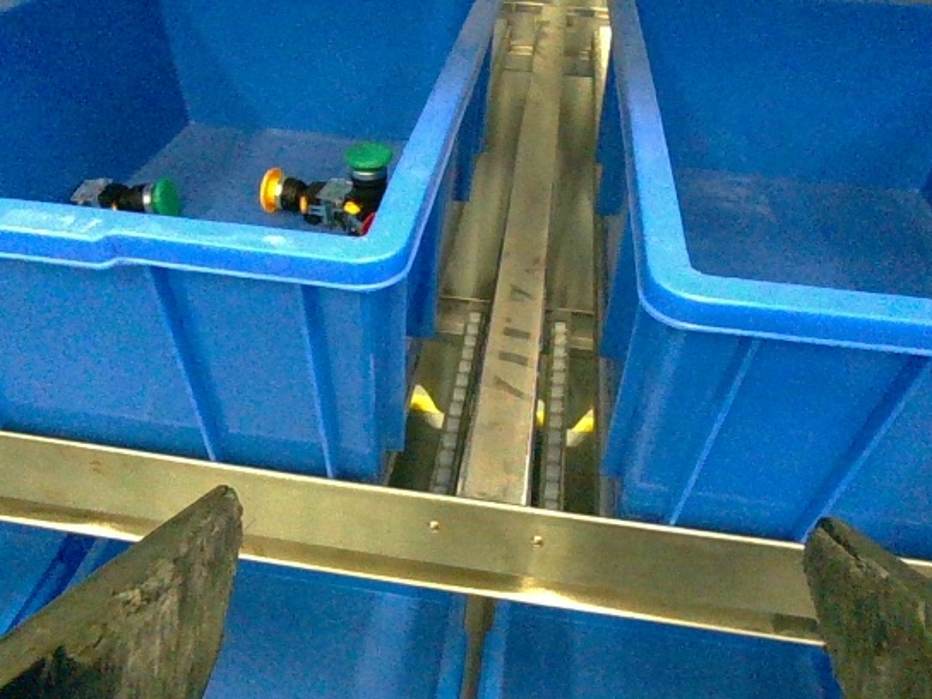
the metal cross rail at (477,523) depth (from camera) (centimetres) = 34.5
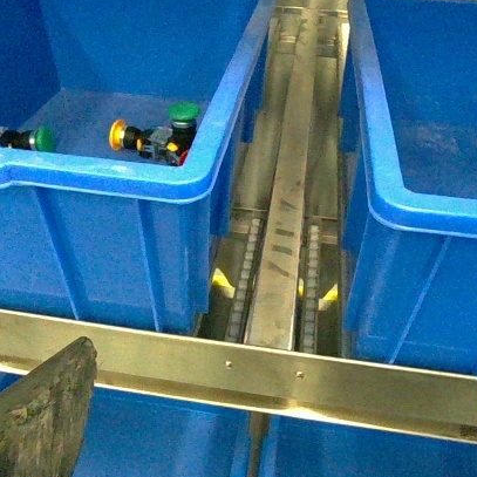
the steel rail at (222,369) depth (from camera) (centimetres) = 35.5
